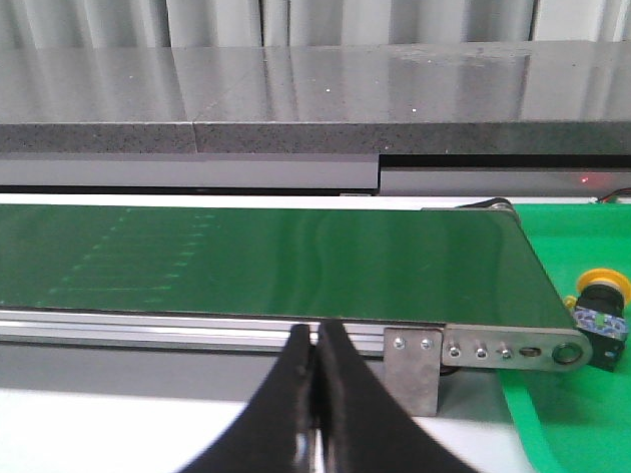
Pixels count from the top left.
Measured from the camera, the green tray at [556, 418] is 0.31 m away.
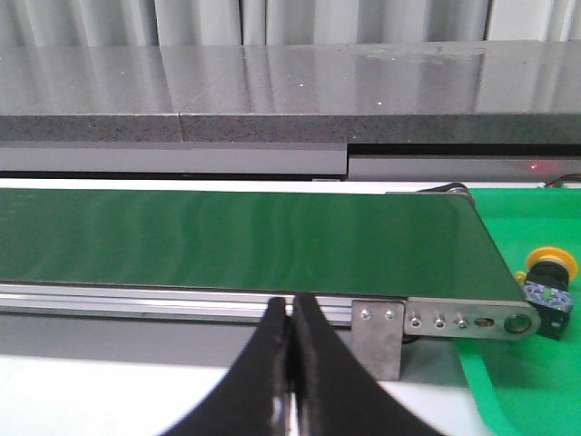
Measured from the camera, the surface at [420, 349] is 0.34 m away.
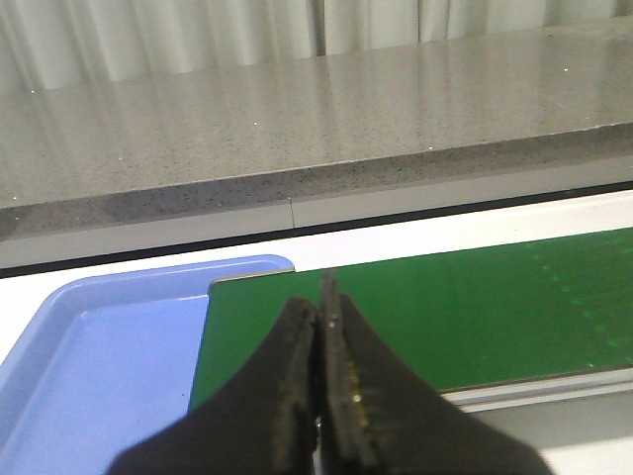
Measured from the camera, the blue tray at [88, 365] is 0.46 m away.
